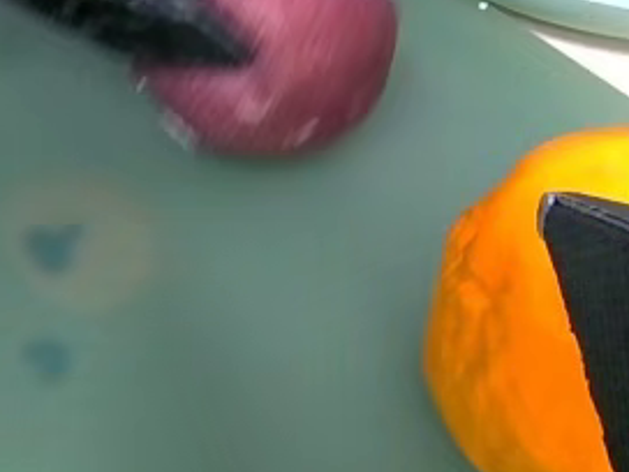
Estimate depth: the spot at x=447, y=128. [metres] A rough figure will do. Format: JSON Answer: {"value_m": 0.26}
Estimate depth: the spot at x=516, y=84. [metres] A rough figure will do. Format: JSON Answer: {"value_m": 0.27}
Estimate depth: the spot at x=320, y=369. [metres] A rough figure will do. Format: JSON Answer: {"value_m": 0.21}
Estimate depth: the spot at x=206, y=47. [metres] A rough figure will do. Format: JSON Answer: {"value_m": 0.20}
